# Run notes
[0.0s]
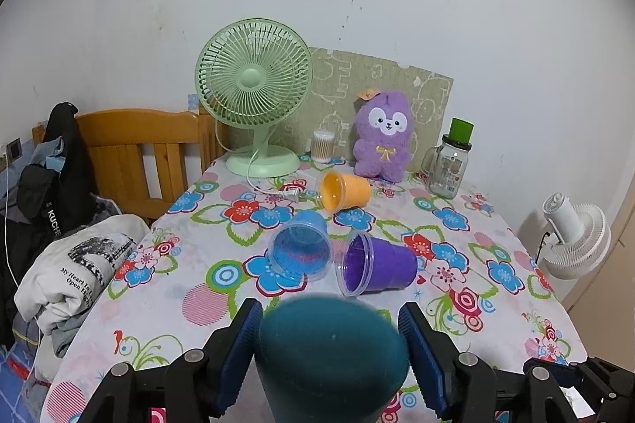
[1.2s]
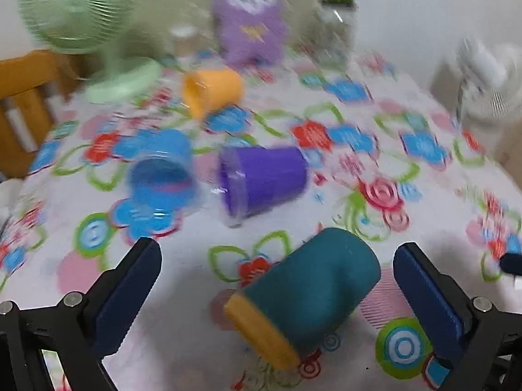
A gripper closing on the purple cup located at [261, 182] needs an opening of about 62 millimeters.
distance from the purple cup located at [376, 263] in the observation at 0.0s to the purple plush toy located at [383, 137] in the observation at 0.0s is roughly 383 millimeters
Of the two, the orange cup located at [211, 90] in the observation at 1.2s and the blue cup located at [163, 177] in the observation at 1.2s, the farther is the orange cup.
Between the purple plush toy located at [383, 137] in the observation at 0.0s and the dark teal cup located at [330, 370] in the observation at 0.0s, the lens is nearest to the dark teal cup.
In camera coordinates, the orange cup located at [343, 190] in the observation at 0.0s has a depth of 421 millimeters.
